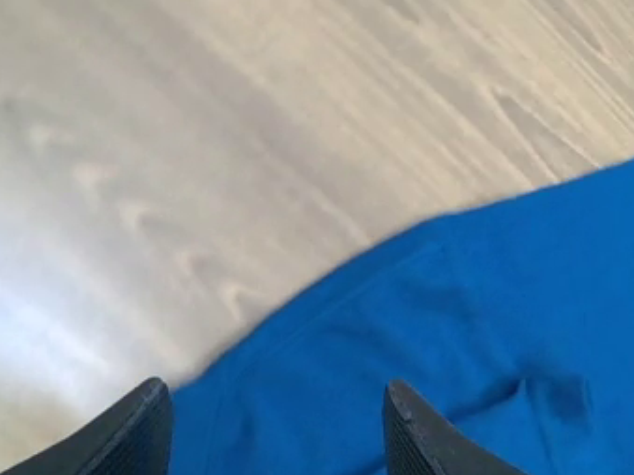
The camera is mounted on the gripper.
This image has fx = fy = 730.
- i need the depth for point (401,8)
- ~36.1 cm
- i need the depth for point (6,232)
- ~26.9 cm
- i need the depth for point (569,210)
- ~37.5 cm
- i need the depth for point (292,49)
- ~33.3 cm
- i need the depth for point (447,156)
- ~35.5 cm
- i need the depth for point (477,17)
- ~37.9 cm
